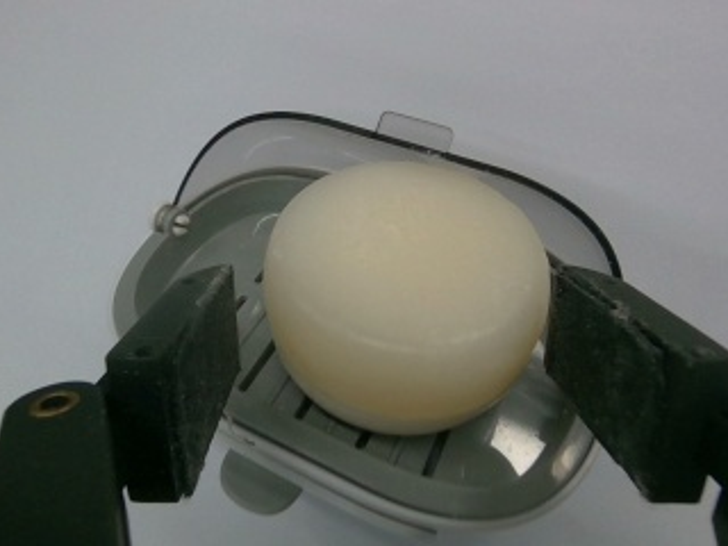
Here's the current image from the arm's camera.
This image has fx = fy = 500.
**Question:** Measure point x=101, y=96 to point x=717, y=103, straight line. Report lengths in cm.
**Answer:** 25.3

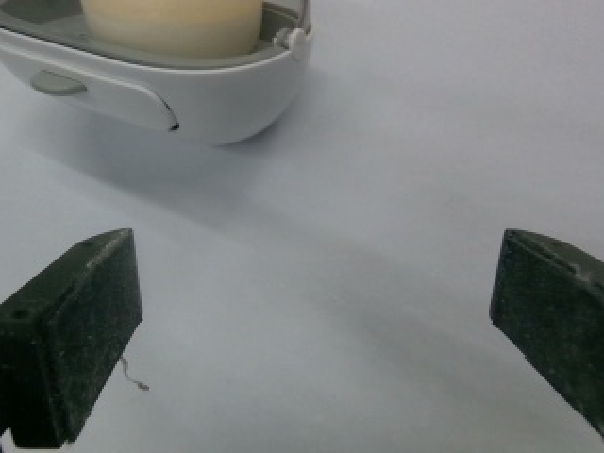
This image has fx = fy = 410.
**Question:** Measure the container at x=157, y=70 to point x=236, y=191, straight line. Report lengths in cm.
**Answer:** 6.1

